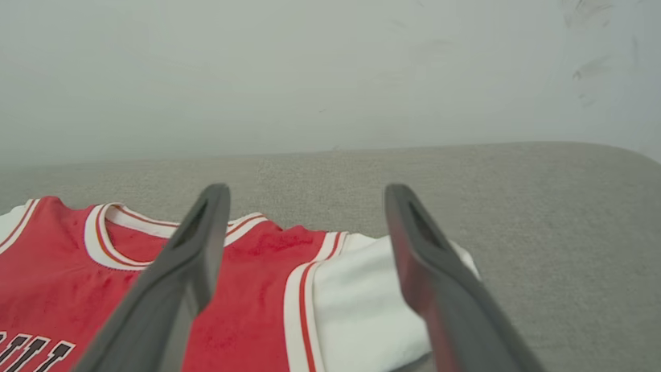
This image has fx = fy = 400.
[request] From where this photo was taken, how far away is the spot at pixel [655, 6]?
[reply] 49.2 centimeters
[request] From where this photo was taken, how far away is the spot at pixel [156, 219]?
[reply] 34.1 centimeters
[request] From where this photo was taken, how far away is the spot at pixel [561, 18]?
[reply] 50.0 centimeters
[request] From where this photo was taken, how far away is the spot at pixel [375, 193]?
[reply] 36.0 centimeters
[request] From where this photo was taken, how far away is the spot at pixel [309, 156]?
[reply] 43.6 centimeters
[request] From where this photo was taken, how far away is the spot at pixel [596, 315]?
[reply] 25.0 centimeters
